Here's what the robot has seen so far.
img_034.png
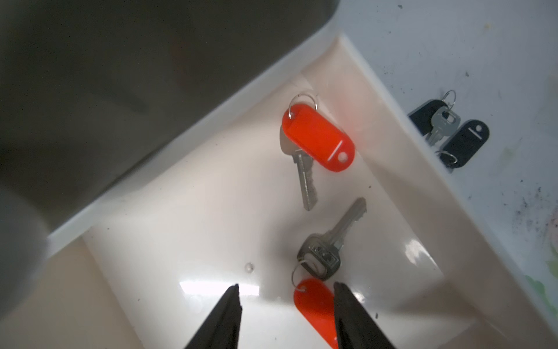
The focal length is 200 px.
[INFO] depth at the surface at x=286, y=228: 137 mm
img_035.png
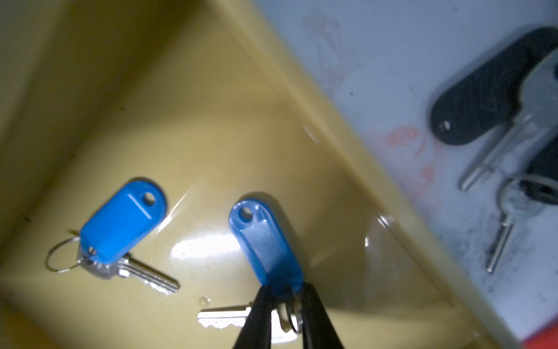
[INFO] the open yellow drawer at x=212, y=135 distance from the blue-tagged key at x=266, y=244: 52 mm
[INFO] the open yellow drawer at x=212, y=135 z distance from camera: 87 mm
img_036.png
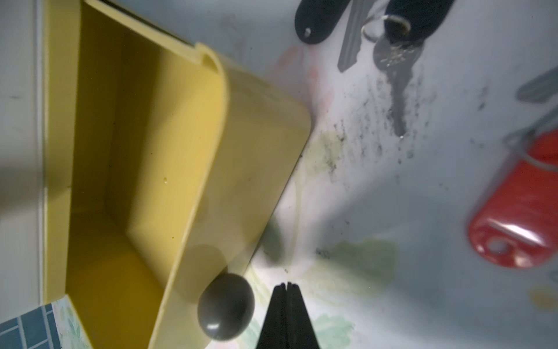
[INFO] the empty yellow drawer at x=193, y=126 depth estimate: 138 mm
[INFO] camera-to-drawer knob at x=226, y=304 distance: 93 mm
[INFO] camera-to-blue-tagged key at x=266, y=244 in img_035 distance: 92 mm
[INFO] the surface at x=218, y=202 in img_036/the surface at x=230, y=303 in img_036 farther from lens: the surface at x=230, y=303 in img_036
